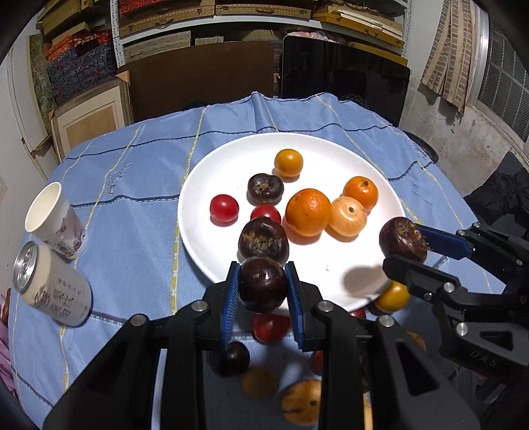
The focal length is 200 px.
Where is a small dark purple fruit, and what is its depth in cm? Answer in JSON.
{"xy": [263, 288], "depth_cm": 9.8}
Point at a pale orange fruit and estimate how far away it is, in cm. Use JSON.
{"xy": [348, 216], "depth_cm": 19.1}
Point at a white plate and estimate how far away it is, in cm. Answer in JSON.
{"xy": [195, 228], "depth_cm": 19.0}
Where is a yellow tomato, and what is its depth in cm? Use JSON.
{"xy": [288, 163], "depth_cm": 24.1}
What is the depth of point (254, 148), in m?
0.278
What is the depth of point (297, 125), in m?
0.378
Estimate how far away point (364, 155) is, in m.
0.325
